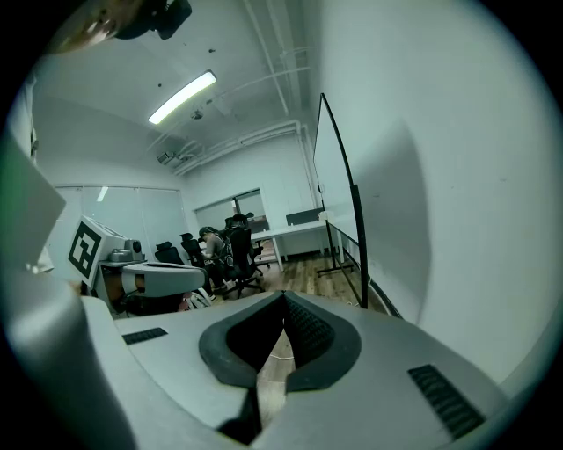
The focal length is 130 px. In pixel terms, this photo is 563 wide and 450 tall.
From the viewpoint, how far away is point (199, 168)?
325.7 centimetres

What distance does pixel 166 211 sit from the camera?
2716 mm

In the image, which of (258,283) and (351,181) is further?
(258,283)

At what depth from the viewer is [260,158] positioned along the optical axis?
291.1 centimetres

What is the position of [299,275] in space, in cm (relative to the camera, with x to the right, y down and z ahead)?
(27.9, 85.6, 215.3)

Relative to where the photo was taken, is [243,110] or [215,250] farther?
[243,110]

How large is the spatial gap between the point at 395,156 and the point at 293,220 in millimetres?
2264

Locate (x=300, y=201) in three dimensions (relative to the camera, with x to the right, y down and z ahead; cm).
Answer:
(37.7, -50.2, 283.4)

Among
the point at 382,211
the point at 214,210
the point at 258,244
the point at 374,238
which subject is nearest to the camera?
the point at 382,211

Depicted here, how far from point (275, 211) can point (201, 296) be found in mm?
2159

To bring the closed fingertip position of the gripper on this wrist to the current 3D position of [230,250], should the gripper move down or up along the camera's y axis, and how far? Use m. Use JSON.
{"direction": "down", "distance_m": 0.319}

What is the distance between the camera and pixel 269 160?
287.7 cm

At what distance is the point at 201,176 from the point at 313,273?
375.6 cm

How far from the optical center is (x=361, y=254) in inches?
24.03

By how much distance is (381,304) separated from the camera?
1.056m

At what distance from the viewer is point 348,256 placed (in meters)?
2.251

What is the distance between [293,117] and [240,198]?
2.378 meters

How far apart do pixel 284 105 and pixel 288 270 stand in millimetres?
3233

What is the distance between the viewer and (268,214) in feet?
9.882

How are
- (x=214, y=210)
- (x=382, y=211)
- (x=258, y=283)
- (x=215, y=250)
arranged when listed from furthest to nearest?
(x=214, y=210) > (x=258, y=283) > (x=215, y=250) > (x=382, y=211)

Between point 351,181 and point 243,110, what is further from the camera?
point 243,110

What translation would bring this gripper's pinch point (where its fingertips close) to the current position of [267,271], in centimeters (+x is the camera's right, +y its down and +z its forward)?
(-30.4, 90.2, 253.8)

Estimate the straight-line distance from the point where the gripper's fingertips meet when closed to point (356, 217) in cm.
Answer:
62.6

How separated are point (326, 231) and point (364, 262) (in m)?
2.201

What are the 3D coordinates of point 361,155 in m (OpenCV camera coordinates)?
(0.748, -0.670, 1.083)

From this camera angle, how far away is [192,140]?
2823mm

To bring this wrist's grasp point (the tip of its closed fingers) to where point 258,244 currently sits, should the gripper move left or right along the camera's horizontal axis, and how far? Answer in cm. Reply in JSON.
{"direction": "left", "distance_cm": 49.6}
